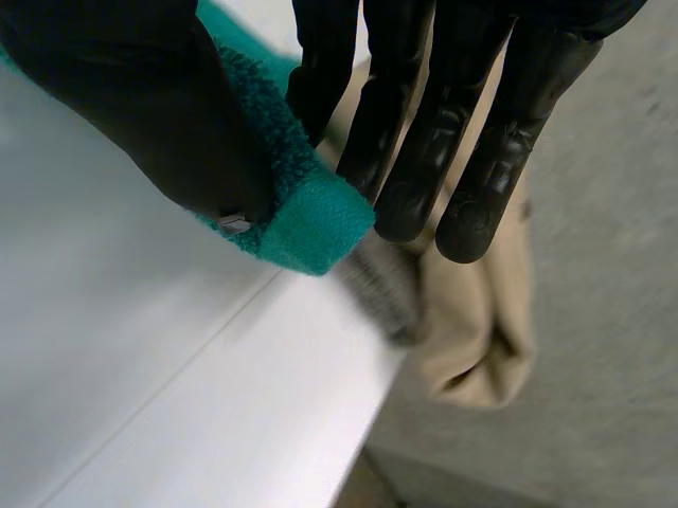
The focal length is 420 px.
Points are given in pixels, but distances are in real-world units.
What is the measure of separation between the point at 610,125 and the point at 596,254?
0.205 meters

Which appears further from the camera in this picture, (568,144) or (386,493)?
(386,493)

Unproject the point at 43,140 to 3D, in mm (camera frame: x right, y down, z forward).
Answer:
(-113, -43, 161)

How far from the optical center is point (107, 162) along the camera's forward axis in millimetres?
178

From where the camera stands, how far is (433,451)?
1132 mm

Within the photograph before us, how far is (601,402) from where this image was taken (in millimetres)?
796

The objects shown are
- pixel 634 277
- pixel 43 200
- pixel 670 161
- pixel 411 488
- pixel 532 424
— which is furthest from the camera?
pixel 411 488

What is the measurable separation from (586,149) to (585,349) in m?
0.377

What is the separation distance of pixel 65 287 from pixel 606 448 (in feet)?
3.384

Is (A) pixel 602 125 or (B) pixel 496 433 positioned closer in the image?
(A) pixel 602 125

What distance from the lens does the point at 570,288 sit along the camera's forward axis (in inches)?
27.70

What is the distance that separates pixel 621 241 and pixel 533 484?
705mm

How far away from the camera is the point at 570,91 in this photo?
0.557m

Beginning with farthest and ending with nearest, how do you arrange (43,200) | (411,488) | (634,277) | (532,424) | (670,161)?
1. (411,488)
2. (532,424)
3. (634,277)
4. (670,161)
5. (43,200)

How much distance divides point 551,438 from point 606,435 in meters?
0.111

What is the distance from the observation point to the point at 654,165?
0.557 meters

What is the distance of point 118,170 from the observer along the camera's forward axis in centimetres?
18.2

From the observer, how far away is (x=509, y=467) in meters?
1.023

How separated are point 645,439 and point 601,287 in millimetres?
362

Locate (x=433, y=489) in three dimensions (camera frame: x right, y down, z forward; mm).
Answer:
(293, 712, 1233)

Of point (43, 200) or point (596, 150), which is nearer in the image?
point (43, 200)

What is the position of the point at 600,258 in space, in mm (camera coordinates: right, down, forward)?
(418, 13, 654)

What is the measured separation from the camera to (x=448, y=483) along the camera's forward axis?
3.879ft
